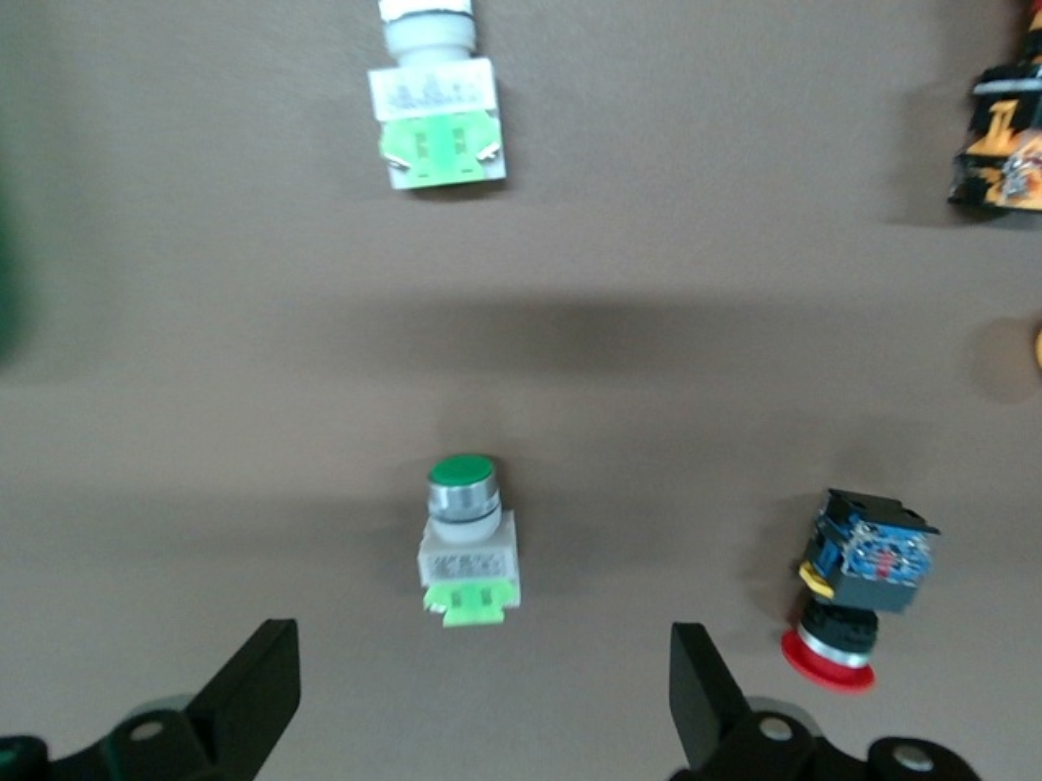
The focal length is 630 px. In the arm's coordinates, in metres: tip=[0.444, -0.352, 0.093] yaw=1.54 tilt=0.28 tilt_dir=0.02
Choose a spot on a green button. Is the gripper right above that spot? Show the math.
Green button: pixel (461, 471)
Spot straight below the gripper: (495, 483)
Error right in the picture: about -0.013 m
Error up in the picture: about 0.004 m
Picture right, in the arm's axes = (cos(yaw), sin(yaw)) = (cos(1.54), sin(1.54)) = (0.031, 1.000)
Picture up, in the arm's axes = (-sin(yaw), cos(yaw)) = (-1.000, 0.031)
Move = error right * picture right + error up * picture up = -0.013 * (0.031, 1.000) + 0.004 * (-1.000, 0.031) = (-0.004, -0.013) m
New position = tip + move = (0.444, -0.352) + (-0.004, -0.013) = (0.440, -0.365) m
Length of the move = sqrt((-0.004)^2 + (-0.013)^2) = 0.014 m
Lined up (within 0.02 m)? 0.014 < 0.02, so yes
